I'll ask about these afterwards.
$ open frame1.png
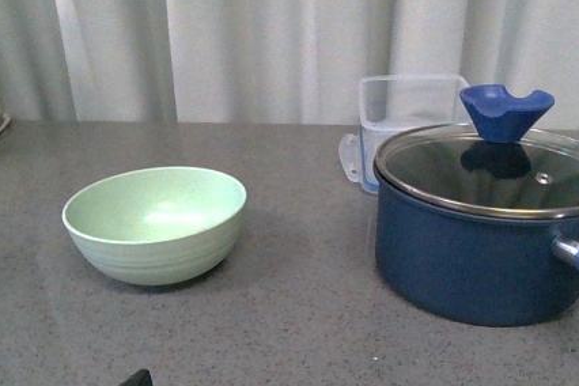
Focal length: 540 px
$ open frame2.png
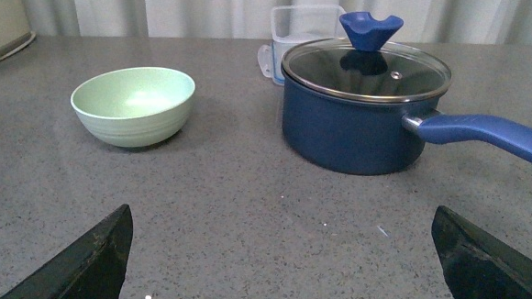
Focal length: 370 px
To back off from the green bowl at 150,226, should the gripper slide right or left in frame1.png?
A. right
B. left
A

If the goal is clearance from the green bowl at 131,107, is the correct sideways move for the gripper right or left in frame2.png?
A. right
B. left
A

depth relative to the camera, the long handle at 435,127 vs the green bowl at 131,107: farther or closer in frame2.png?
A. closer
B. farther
A

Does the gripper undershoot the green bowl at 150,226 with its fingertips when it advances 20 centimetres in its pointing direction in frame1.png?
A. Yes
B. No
A

